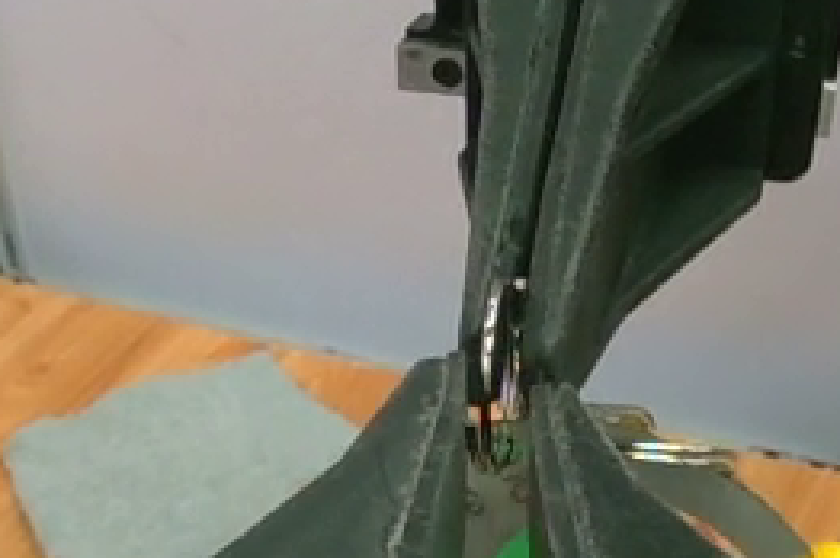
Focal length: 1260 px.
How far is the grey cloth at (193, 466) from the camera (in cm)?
74.0
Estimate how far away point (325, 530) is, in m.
0.093
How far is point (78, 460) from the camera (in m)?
0.761
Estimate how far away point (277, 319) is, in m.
0.970
